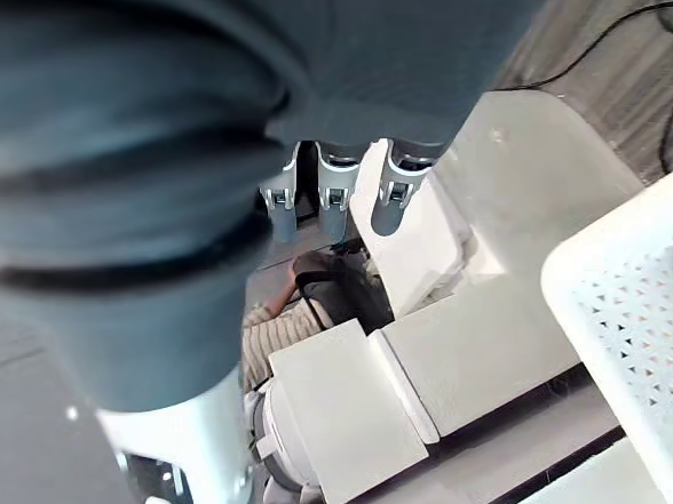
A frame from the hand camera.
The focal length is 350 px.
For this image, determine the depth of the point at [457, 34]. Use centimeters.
6 centimeters
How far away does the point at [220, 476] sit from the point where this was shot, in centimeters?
8 centimeters
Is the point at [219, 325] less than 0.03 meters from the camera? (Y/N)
N
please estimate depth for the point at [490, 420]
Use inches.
17 inches
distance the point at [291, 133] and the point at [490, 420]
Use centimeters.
49 centimeters
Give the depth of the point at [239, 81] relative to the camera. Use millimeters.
49 millimeters
